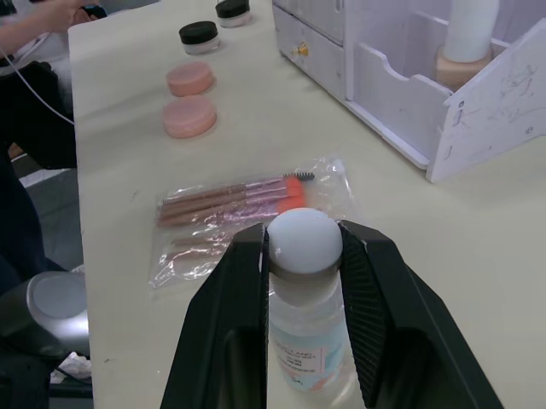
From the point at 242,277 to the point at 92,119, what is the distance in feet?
1.336

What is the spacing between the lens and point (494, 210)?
0.719 ft

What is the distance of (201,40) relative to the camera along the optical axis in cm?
45.3

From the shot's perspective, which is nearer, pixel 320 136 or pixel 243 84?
pixel 320 136

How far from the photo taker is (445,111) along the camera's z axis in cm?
20.5

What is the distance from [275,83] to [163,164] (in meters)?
0.161

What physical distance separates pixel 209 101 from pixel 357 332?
0.318m

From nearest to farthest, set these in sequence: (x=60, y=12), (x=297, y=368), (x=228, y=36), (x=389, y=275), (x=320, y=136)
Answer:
(x=389, y=275), (x=297, y=368), (x=320, y=136), (x=228, y=36), (x=60, y=12)

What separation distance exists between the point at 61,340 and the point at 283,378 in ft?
0.946

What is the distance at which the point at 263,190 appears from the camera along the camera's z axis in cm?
26.4

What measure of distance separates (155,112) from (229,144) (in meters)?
0.124

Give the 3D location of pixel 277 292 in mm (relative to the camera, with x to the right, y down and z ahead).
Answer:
(0, 27, 98)

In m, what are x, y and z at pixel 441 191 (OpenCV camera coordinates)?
(0.117, -0.006, 0.238)

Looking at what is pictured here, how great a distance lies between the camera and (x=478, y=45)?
0.201 meters

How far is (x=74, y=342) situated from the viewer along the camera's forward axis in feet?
1.104

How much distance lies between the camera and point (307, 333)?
0.105 metres

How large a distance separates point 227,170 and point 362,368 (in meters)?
0.234

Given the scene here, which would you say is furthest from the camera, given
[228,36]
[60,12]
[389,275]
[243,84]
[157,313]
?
[60,12]

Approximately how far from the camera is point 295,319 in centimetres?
10.2

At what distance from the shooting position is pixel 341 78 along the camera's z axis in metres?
0.308

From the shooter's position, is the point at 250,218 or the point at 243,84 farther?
the point at 243,84

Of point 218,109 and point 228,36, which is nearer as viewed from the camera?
point 218,109

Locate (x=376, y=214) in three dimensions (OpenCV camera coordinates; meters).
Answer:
(0.069, 0.010, 0.233)
